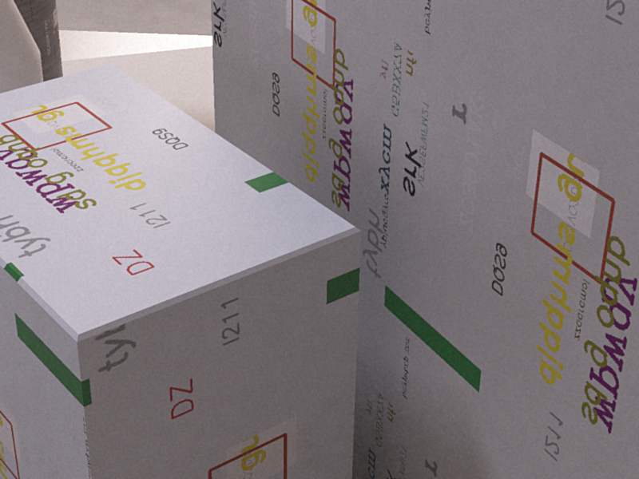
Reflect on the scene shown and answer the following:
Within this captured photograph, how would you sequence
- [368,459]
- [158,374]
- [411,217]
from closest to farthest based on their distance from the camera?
[158,374] < [411,217] < [368,459]

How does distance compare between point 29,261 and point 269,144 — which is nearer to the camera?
point 29,261

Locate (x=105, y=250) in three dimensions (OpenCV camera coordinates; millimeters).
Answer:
(-39, 2, 235)

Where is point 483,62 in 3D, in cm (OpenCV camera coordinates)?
(2.8, -3.1, 22.0)

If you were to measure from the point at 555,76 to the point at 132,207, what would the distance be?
0.089 meters

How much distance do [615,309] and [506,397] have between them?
4.2 cm

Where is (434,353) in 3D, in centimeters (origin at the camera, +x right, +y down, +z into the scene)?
(2.4, 2.3, 26.0)

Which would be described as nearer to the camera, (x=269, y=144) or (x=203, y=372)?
(x=203, y=372)

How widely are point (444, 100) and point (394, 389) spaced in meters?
0.075

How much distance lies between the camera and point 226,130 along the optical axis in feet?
1.063

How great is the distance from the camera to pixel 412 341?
0.877 feet

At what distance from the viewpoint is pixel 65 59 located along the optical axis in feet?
2.307

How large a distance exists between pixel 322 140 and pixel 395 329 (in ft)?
0.146

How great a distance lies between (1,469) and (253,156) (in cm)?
9.6

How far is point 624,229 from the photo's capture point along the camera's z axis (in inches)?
7.82

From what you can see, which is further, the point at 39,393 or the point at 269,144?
the point at 269,144

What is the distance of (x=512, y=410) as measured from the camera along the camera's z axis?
0.240 m

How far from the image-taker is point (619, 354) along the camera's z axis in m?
0.208

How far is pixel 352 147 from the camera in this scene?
0.268 meters

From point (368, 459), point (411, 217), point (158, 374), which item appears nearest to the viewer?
point (158, 374)

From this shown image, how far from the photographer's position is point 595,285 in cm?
20.9

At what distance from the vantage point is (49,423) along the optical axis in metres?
0.238

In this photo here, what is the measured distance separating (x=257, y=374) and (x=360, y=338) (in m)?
0.050
